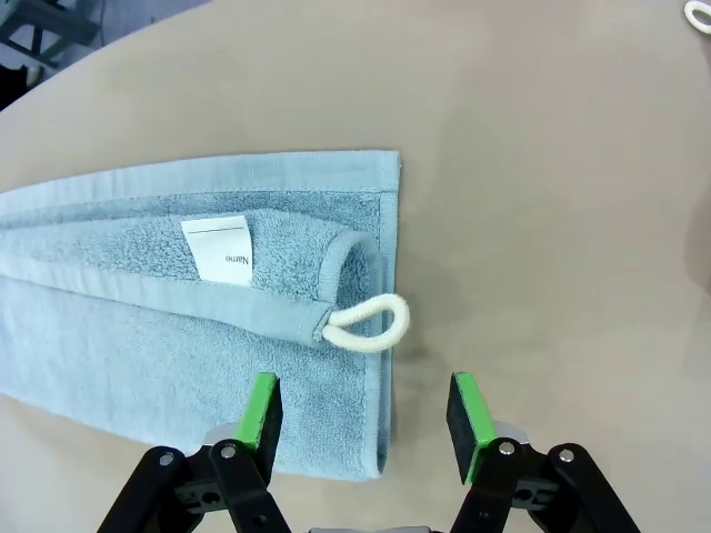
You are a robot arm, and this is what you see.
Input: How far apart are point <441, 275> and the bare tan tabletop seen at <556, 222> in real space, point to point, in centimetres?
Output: Roughly 5.7 centimetres in a straight line.
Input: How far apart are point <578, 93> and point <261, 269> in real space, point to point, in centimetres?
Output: Roughly 16.4 centimetres in a straight line.
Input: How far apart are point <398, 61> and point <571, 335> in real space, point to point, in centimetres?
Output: Roughly 14.8 centimetres in a straight line.
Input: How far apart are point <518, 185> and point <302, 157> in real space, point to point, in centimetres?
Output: Roughly 9.7 centimetres in a straight line.
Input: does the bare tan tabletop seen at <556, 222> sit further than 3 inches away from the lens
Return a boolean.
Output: true
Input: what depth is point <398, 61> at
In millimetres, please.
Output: I'd estimate 165 millimetres.
